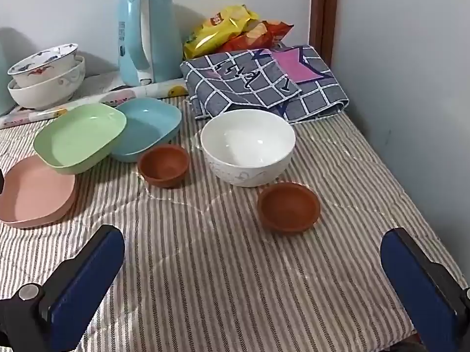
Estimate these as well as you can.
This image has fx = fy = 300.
Suppose a half-photo thumbnail must include the blue kettle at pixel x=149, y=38. Which half, right or left, should it show?
[A] right
[B] left
[B]
For someone facing the lens head-on, which arm, left or right, could reach the blue kettle without crossing their body?
[A] left
[B] right
[B]
A card covers exactly one half of the image, left or right. Which half must it be if the green plate at pixel x=79, y=138 is hidden?
[A] left
[B] right
[A]
